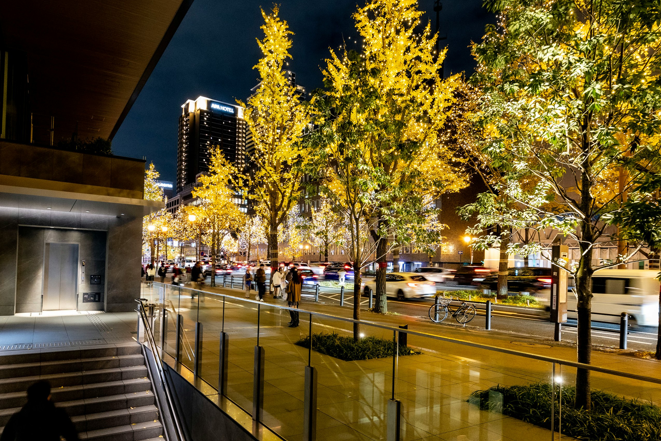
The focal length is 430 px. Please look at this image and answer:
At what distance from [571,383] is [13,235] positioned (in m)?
15.3

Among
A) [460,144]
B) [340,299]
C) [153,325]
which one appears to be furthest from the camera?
[460,144]

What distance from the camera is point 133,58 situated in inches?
594

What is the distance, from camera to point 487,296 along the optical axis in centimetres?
2224

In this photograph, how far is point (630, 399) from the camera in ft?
18.1

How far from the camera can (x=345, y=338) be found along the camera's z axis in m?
9.10

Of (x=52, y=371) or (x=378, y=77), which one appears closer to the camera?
(x=52, y=371)

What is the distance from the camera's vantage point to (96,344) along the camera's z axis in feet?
28.9

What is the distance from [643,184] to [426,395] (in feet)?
13.6

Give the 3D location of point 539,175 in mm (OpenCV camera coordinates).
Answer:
(3301, -681, 7240)

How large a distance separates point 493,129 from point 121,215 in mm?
12150

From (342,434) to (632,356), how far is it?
10.2 m

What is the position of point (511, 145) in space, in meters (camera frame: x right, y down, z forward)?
(2.92, -1.17, 7.42)

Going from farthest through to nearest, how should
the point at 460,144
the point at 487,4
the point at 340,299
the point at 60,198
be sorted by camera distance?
the point at 460,144
the point at 340,299
the point at 60,198
the point at 487,4

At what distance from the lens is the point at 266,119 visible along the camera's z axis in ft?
64.5

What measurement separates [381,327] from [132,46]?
13.9m

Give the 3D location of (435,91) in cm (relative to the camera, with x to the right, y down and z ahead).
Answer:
(335, -413, 1487)

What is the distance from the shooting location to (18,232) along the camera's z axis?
13.6m

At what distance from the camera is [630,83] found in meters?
6.45

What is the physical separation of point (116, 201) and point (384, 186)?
312 inches

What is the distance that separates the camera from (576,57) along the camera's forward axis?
645cm

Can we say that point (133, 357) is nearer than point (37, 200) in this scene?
Yes

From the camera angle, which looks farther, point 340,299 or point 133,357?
point 340,299
